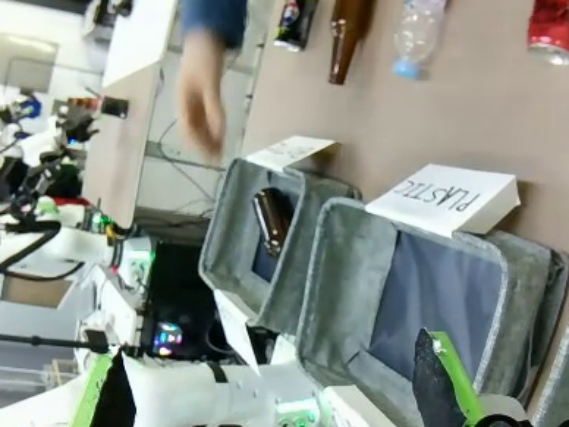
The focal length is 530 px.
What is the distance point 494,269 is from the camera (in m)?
0.515

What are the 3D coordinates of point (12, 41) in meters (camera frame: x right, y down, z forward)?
(-3.152, -2.046, 5.502)

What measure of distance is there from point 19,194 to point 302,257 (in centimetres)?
55.0

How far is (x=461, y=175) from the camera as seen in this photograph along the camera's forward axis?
526 mm

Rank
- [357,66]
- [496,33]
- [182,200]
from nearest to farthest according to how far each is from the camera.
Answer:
[496,33] < [357,66] < [182,200]

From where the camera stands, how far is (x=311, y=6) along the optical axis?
0.903m

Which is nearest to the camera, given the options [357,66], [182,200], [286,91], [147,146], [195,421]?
[357,66]

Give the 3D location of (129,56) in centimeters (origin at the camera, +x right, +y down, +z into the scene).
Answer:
(-67.9, -70.3, 224.8)

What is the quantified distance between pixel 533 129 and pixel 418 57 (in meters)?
0.197

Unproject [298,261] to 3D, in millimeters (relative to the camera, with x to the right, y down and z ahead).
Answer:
(19, 63, 702)

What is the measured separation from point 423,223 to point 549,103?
18.3 cm

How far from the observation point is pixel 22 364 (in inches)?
198.37

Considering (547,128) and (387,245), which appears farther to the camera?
(387,245)

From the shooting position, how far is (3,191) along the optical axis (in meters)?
0.883

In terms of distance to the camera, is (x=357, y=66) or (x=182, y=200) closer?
(x=357, y=66)

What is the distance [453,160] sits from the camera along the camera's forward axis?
0.594 m

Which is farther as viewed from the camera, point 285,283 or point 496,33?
point 285,283

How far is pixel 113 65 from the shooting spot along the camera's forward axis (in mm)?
2592

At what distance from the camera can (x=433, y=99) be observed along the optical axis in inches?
24.95

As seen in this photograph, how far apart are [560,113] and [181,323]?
208.8 centimetres

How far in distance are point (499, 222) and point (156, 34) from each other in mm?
1688

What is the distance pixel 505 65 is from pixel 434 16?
13.0cm

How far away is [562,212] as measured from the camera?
46.1 centimetres
